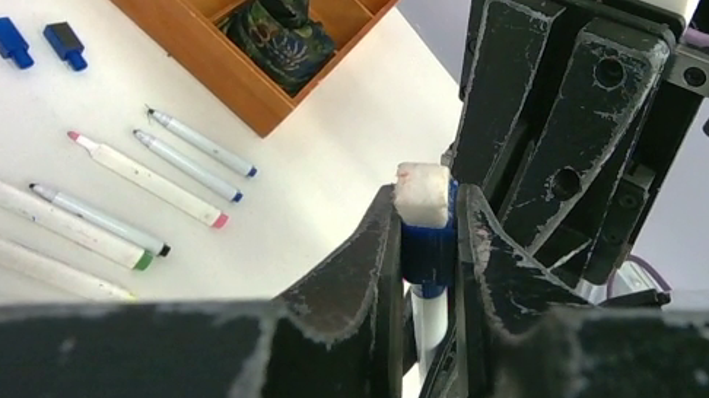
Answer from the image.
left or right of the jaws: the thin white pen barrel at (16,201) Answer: That's left.
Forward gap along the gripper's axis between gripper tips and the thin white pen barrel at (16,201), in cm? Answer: 8.5 cm along the approach axis.
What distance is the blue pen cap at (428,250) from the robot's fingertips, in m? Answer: Approximately 0.030 m.
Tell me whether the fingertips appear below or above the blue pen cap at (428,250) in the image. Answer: In the image, the fingertips are above the blue pen cap at (428,250).
